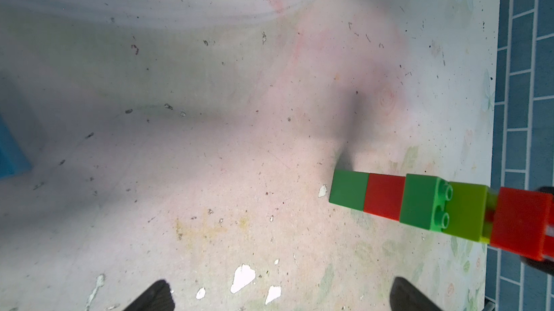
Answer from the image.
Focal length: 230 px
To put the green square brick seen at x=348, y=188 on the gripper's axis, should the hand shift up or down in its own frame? down
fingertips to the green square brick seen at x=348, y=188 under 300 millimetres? yes
